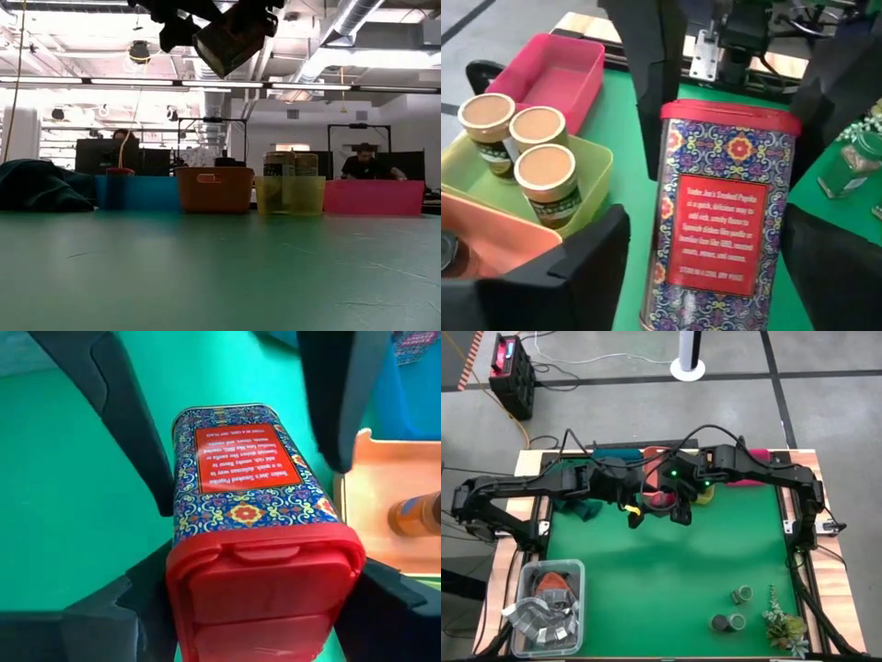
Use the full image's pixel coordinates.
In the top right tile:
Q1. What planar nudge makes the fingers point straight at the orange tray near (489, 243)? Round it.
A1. Slide 23 cm left and 15 cm down.

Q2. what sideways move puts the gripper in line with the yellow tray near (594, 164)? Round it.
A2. Should be 12 cm left.

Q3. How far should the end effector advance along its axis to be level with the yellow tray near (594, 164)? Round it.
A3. 29 cm forward.

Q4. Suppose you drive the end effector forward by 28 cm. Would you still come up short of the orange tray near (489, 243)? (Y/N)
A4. N

